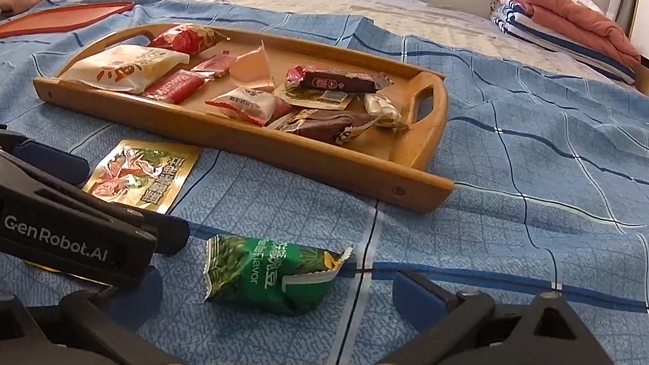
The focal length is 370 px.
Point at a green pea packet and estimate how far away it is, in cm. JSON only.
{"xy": [276, 273], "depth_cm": 14.4}
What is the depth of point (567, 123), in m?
0.33
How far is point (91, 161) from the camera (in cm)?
23.2
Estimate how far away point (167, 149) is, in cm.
24.9
